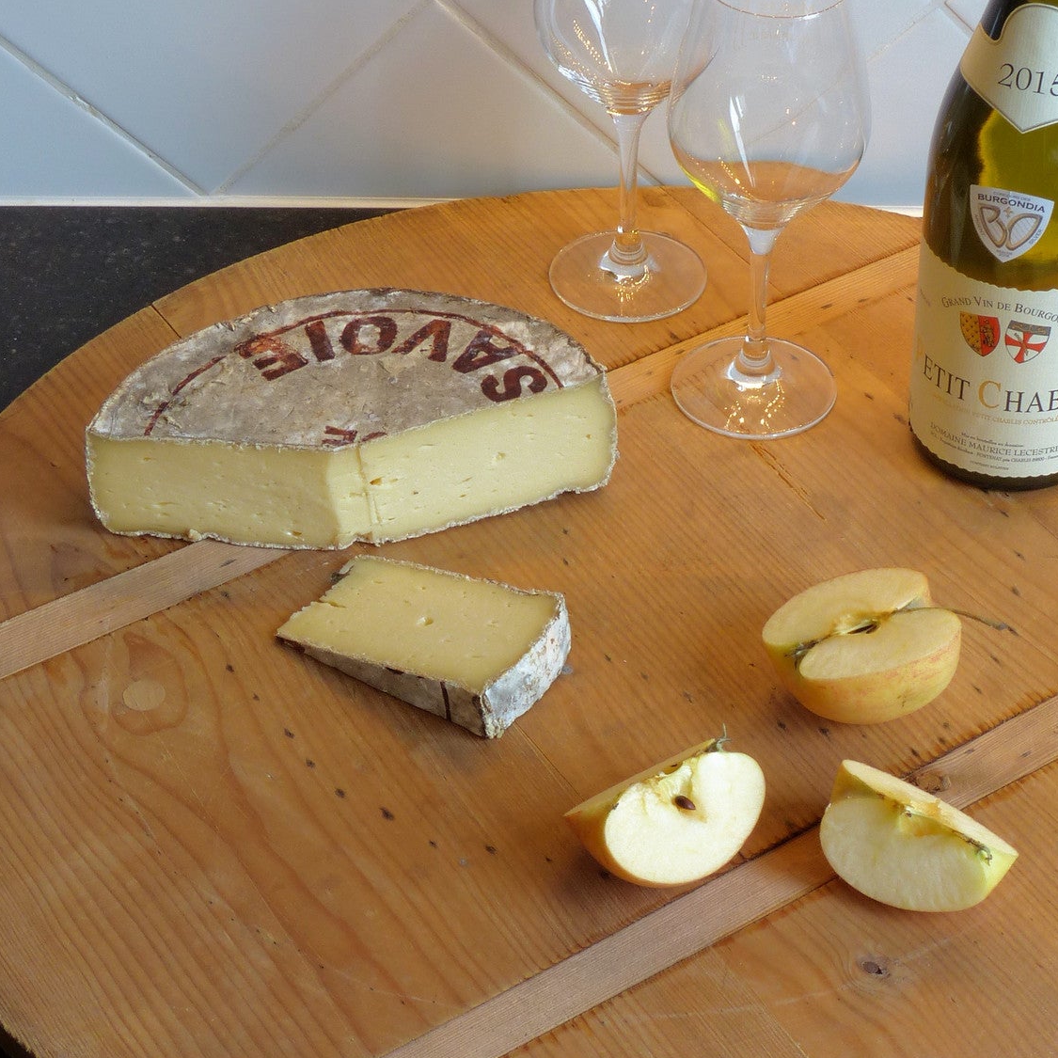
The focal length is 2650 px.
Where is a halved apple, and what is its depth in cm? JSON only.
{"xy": [674, 816], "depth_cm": 87.7}
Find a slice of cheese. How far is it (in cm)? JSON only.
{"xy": [351, 421], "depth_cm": 99.1}
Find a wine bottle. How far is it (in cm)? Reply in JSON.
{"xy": [1036, 167], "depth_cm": 98.1}
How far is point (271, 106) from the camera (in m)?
1.218
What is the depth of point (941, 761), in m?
0.917
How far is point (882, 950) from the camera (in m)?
0.864
